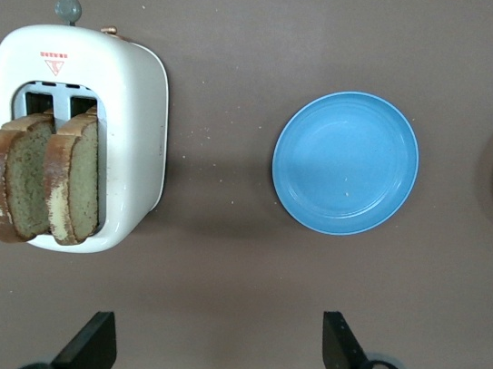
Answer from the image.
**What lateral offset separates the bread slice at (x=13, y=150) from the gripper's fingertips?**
Left: 16.9 centimeters.

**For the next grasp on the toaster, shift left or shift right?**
Left.

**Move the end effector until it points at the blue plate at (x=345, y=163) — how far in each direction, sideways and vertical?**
Right: 15.4 centimeters / up: 6.4 centimeters.

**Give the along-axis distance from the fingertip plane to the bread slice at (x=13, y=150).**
11.6 centimeters.

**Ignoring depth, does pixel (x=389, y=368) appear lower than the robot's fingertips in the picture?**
Yes.

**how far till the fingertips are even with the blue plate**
33.7 centimeters.

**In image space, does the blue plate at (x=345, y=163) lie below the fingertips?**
No.

